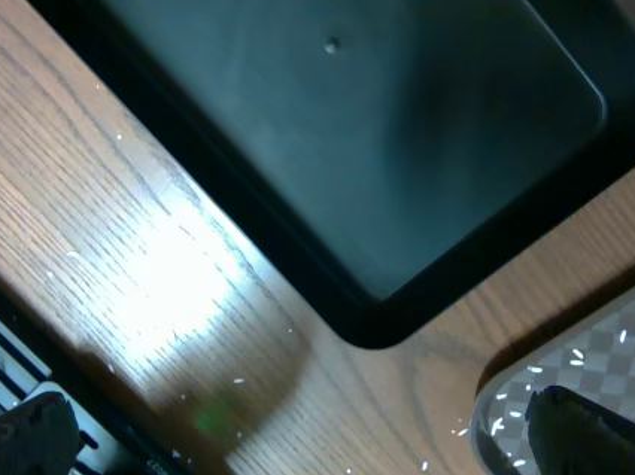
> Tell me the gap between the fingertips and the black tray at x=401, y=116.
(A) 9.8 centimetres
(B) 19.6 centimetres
B
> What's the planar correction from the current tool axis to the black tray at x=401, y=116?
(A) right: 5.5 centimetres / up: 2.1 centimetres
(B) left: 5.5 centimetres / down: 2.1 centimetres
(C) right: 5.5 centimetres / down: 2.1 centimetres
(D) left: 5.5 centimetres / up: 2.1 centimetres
A
